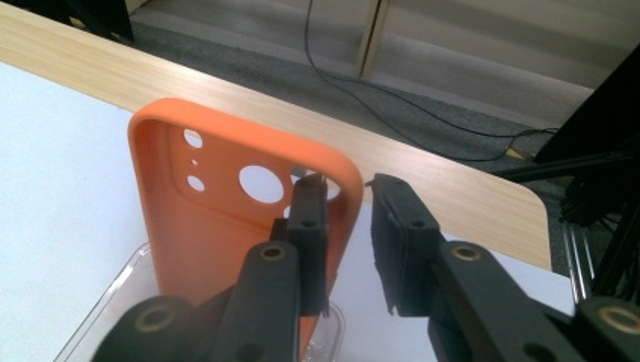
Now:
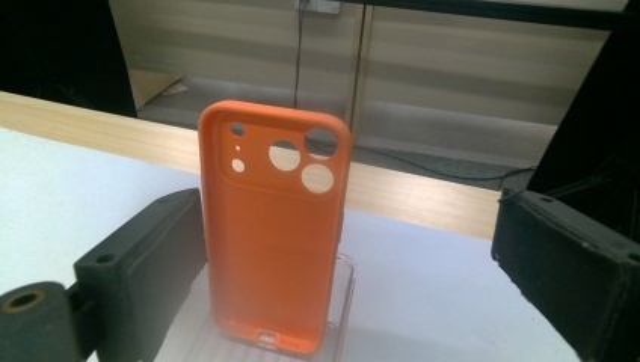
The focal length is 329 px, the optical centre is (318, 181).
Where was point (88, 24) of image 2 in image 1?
out of view
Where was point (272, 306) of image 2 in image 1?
hidden
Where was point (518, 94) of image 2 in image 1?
[556, 46]
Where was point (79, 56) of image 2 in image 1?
out of view
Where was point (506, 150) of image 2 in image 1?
[526, 106]
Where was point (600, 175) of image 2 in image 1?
[621, 151]
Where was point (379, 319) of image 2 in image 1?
[364, 342]
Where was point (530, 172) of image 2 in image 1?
[546, 135]
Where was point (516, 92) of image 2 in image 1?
[555, 44]
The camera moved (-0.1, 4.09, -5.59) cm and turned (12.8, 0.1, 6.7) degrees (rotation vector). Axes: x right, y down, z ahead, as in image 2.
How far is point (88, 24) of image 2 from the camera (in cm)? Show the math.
Same point in image 1: out of view, so can't triangulate
Depth ≈ 108.6 cm
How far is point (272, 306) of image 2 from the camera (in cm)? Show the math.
Same point in image 1: hidden, so can't triangulate
Depth ≈ 20.7 cm
